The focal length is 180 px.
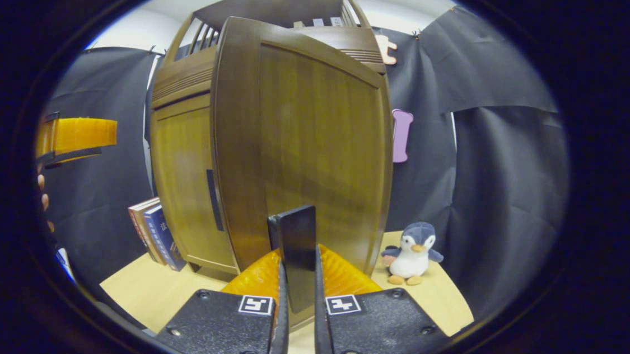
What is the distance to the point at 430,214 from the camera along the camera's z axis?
868 mm

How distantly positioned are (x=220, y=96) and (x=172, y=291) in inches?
21.34

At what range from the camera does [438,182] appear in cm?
84.9

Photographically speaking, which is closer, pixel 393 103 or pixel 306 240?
pixel 306 240

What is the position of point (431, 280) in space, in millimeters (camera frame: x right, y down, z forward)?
(349, 336, 354)

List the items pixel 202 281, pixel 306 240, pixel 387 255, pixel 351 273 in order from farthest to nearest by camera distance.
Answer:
pixel 387 255, pixel 202 281, pixel 306 240, pixel 351 273

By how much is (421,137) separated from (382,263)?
775 millimetres

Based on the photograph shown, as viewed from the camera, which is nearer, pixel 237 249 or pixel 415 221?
pixel 237 249

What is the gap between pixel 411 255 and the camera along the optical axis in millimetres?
380

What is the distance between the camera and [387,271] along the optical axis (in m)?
0.463

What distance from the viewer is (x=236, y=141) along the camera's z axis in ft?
0.390

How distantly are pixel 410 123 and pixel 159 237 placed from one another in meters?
1.207

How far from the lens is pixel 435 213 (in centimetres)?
85.0

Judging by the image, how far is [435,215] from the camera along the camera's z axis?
0.852m

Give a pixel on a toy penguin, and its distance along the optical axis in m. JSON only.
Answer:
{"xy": [411, 246], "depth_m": 0.374}

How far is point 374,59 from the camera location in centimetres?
26.2

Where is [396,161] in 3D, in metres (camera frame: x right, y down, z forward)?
(0.437, -0.091, 0.891)

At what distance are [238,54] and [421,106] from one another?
3.504ft
